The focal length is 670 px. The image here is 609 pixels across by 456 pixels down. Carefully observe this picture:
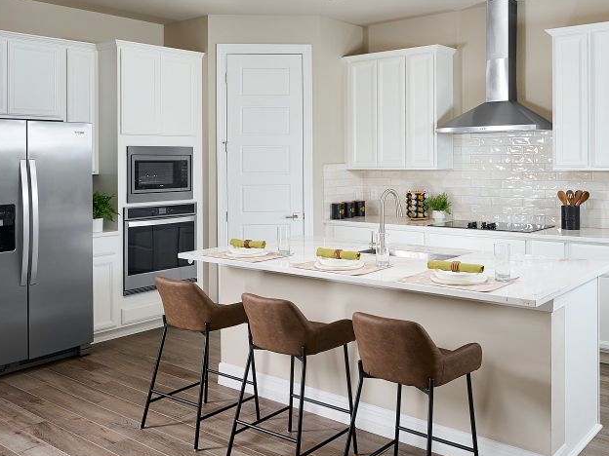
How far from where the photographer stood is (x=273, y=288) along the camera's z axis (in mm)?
4193

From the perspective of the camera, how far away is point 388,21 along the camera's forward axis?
6.47 meters

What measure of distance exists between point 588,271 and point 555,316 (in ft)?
1.42

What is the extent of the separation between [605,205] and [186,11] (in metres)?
3.98

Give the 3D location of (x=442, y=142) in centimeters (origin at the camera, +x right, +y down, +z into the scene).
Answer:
(124, -77, 596)

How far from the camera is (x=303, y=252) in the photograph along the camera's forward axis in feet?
13.4

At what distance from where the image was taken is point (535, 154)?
5605 millimetres

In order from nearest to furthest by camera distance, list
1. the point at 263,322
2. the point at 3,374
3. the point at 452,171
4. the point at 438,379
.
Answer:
the point at 438,379 < the point at 263,322 < the point at 3,374 < the point at 452,171

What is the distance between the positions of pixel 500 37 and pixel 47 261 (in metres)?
3.98

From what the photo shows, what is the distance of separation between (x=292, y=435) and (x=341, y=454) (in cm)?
35

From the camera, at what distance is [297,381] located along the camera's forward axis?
4094 millimetres

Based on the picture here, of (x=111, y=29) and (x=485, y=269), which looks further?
(x=111, y=29)

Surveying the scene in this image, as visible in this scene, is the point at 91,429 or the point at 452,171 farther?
the point at 452,171

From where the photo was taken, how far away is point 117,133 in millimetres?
5610

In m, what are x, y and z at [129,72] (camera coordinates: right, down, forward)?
(-1.46, -1.30, 5.64)

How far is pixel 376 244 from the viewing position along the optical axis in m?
3.89

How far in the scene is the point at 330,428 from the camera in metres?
3.75

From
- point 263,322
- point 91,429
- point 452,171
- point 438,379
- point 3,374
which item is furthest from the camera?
point 452,171

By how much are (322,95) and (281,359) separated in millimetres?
2979

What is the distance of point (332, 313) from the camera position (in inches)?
153

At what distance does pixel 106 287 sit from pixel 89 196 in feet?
2.85

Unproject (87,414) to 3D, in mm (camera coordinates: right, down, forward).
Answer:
(-1276, 1100, 4036)

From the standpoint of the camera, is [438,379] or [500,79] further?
[500,79]
